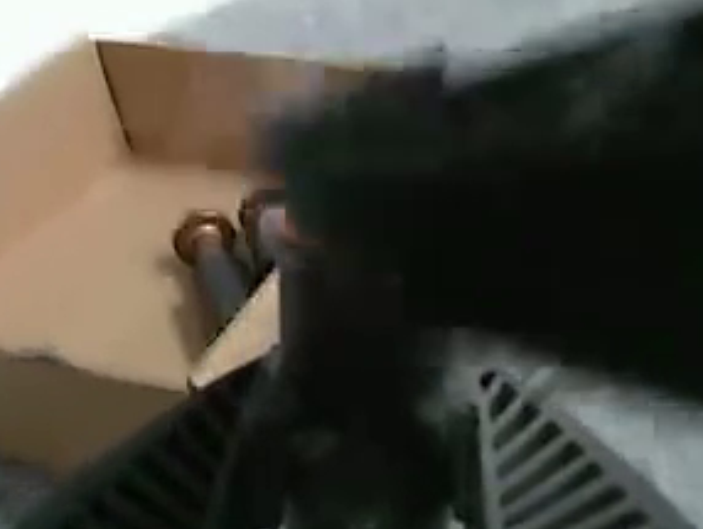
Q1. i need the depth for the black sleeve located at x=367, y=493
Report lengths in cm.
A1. The depth is 11.5 cm.

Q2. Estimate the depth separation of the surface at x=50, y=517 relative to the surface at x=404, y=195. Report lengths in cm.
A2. About 3.6 cm further away.

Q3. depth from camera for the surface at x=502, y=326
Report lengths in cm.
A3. Somewhere near 6.5 cm.

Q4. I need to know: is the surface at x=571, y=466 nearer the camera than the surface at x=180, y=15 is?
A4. yes

